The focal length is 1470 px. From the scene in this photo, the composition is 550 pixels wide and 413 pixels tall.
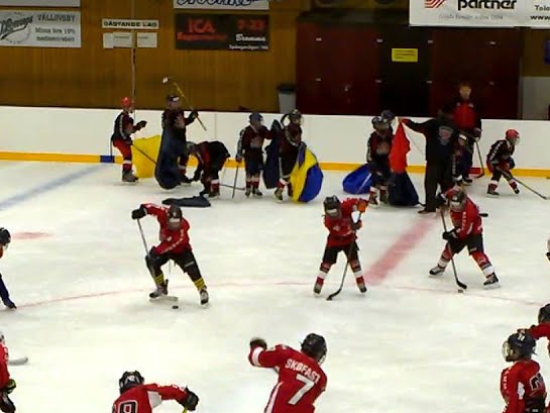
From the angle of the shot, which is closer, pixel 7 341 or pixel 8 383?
pixel 8 383

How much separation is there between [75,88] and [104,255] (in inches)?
428

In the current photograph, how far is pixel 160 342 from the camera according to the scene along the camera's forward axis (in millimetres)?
11203

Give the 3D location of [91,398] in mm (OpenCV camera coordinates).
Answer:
(-1212, 1265, 9743)

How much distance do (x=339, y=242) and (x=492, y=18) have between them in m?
10.1

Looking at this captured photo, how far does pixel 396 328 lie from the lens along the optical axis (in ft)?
38.2

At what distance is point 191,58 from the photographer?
24.5 m

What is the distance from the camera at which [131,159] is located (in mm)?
19401

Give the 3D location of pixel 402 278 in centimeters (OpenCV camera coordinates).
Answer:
(118, 66, 1360)

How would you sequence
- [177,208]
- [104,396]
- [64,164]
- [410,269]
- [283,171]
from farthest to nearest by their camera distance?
[64,164] > [283,171] > [410,269] > [177,208] > [104,396]

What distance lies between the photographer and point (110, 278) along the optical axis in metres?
13.5

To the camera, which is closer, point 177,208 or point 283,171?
point 177,208

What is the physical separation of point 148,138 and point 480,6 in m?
5.49

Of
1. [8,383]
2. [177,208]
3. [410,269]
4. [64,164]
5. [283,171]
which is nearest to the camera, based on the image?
[8,383]

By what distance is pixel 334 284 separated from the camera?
522 inches

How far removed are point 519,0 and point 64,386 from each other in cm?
1313

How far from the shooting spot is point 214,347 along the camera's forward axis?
1102 centimetres

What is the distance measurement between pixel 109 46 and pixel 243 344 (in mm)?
14352

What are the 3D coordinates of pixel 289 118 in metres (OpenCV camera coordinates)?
(0.17, -1.06, 17.80)

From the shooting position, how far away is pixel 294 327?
38.3ft

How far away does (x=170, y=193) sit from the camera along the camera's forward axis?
18.5 meters

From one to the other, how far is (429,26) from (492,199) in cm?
467

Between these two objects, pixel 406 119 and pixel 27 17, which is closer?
pixel 406 119
